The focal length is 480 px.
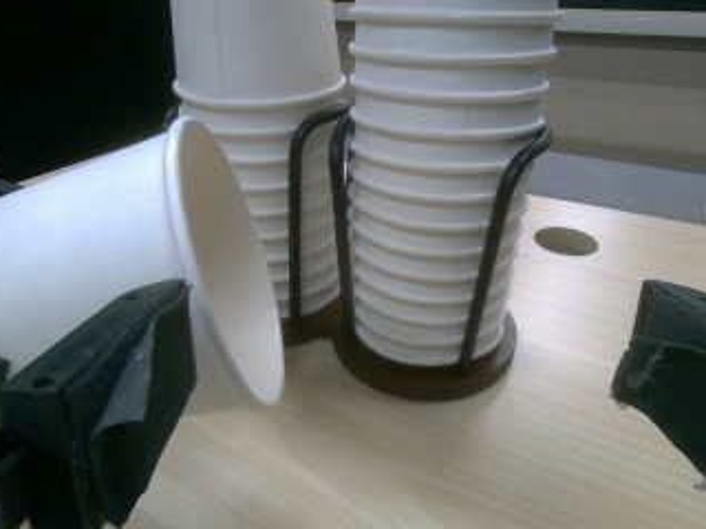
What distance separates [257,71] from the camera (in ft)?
0.701

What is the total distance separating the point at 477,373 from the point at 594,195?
2.060 metres

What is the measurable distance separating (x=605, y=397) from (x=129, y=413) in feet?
0.824

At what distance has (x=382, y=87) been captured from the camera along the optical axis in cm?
19.0

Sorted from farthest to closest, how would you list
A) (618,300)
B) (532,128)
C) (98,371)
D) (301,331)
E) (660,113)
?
(660,113) > (618,300) > (301,331) > (532,128) > (98,371)

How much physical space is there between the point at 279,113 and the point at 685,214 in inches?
82.75

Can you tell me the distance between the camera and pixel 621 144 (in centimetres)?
142.1

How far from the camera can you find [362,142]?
0.689 feet

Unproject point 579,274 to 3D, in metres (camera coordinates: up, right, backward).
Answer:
(-0.007, 0.166, -0.348)

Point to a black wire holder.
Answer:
(415, 382)

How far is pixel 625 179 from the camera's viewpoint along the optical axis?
214.2 cm

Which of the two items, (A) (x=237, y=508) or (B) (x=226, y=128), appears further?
(B) (x=226, y=128)

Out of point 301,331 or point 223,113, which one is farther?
point 301,331

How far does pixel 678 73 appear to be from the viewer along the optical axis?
1.275 metres

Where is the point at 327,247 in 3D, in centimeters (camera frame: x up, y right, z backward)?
(0.9, -1.4, -27.4)

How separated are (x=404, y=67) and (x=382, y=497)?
0.577ft

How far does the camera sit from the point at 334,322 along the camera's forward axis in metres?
0.286

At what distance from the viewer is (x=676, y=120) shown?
1.331 meters
